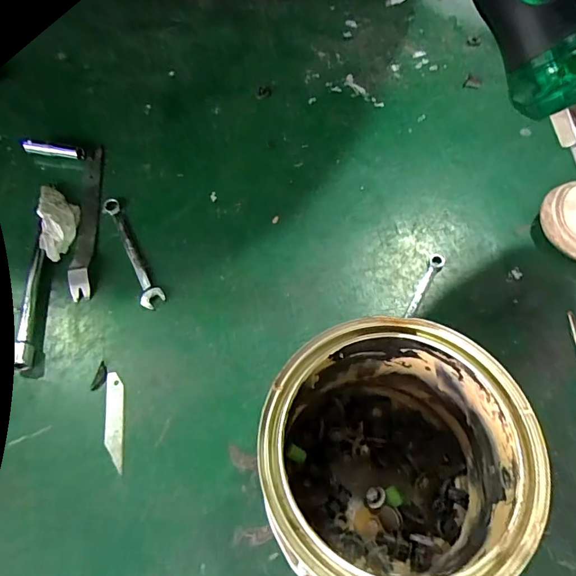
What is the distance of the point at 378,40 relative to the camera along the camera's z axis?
2.147 ft

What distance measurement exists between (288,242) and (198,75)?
323mm

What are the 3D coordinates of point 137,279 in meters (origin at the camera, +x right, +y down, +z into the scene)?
(-0.166, -0.010, 0.479)

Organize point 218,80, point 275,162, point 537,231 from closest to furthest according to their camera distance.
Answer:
1. point 537,231
2. point 275,162
3. point 218,80

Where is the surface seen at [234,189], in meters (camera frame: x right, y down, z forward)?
(-0.066, -0.122, 0.535)

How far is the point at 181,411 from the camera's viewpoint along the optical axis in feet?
1.347

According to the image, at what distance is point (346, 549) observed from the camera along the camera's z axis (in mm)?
340

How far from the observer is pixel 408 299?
456 millimetres

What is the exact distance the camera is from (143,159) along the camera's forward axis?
0.561 metres

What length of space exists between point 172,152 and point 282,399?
16.07 inches

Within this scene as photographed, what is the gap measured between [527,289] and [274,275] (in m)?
0.267

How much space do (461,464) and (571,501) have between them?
0.094 metres

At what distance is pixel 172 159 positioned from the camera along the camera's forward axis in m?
0.556

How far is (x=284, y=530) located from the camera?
0.772 feet

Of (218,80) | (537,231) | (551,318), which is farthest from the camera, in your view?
(218,80)

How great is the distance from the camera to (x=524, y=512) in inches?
9.01

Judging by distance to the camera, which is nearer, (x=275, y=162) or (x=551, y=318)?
(x=551, y=318)

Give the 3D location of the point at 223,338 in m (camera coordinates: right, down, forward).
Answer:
(-0.067, 0.052, 0.445)

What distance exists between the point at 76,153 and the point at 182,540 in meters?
0.473

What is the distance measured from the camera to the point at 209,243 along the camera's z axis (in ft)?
1.672

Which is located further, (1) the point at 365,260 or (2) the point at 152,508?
(1) the point at 365,260

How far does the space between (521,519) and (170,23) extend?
77.3 cm

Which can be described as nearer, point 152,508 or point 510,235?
point 152,508
